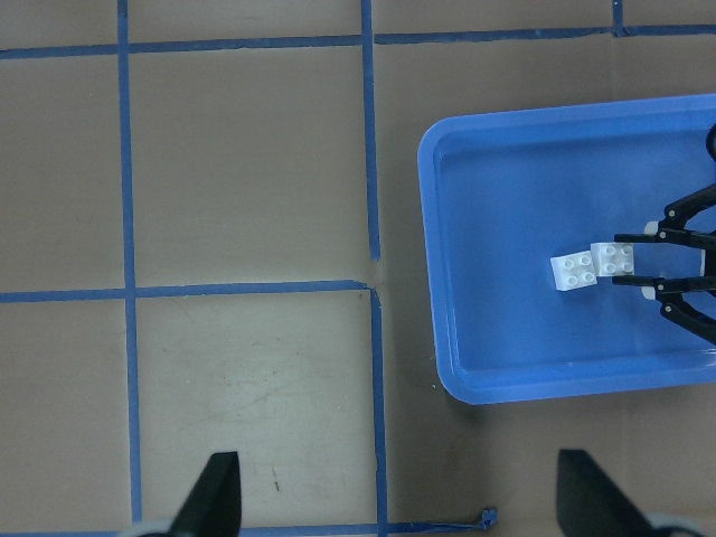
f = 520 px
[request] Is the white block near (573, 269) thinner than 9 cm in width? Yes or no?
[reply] Yes
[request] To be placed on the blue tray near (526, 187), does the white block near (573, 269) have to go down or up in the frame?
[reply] up
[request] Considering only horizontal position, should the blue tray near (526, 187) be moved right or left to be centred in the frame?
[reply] left
